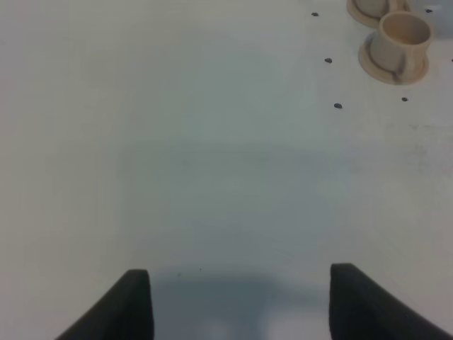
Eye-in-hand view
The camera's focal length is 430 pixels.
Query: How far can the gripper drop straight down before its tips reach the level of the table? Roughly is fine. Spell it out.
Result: Twenty centimetres
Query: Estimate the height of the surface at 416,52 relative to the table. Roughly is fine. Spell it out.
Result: Four centimetres
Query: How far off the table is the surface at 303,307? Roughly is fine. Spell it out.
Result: Zero centimetres
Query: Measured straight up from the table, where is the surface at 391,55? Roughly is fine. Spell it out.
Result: Three centimetres
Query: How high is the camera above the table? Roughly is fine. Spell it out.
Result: Thirty-two centimetres
